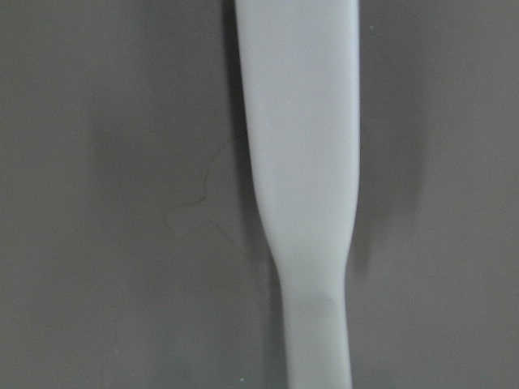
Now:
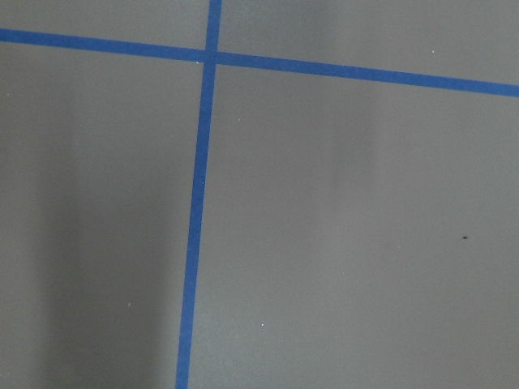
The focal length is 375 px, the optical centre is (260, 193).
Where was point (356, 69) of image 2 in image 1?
out of view
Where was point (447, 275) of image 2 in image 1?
out of view
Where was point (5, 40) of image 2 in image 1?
out of view
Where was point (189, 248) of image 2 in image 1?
out of view
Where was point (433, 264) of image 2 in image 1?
out of view
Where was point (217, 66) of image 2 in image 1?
out of view
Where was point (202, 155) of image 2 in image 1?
out of view
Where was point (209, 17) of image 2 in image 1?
out of view
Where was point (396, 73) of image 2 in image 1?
out of view
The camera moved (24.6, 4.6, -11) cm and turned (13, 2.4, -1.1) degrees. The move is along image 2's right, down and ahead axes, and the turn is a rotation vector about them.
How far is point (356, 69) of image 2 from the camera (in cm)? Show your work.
Match in image 1: out of view, so can't triangulate
Depth by eye ≈ 31.8 cm
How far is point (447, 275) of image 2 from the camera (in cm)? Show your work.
Match in image 1: out of view, so can't triangulate
Depth by eye ≈ 32.9 cm
